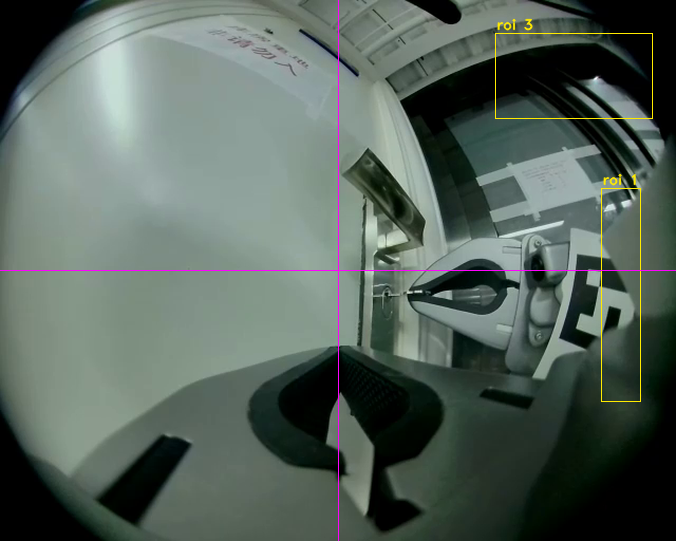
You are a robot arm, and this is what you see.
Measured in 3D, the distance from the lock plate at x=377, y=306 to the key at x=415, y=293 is 4 cm.
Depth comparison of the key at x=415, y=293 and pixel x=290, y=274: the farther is the key at x=415, y=293.
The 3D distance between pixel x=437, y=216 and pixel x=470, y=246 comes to 21 cm.
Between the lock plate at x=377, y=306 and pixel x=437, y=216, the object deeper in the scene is pixel x=437, y=216.
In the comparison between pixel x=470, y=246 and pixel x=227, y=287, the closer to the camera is pixel x=227, y=287.
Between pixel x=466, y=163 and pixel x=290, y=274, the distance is 88 cm.
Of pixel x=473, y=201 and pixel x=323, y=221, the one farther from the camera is pixel x=473, y=201.
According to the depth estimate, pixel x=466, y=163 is 52 cm from the camera.
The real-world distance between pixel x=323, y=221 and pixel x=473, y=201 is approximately 68 cm.
